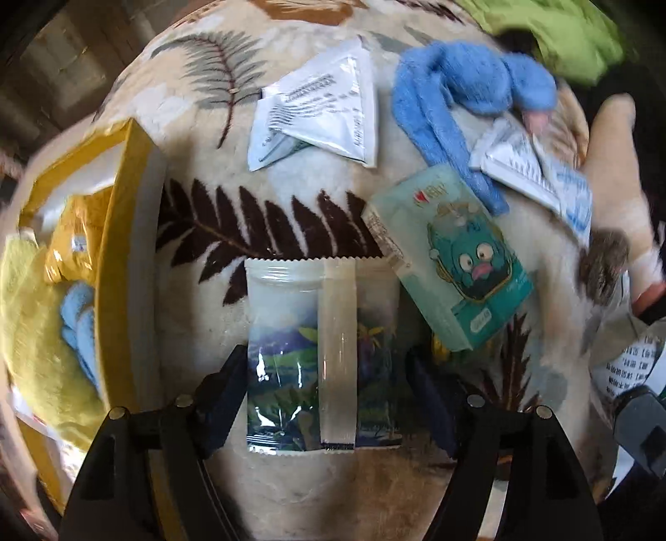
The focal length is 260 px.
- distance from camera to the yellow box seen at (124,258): 3 inches
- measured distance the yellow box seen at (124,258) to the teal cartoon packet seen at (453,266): 5 inches
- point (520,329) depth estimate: 5 inches
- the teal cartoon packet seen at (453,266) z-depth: 4 inches
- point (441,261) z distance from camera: 4 inches
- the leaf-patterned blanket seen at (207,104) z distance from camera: 5 inches
